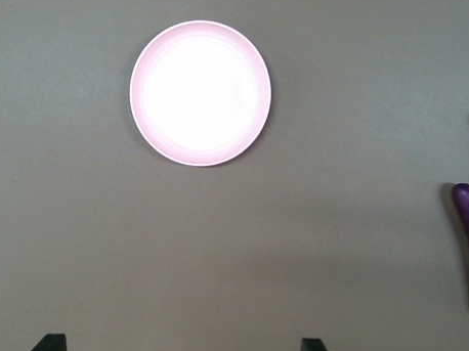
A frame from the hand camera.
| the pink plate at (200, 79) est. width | 19.7 centimetres |
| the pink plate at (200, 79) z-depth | 56.5 centimetres |
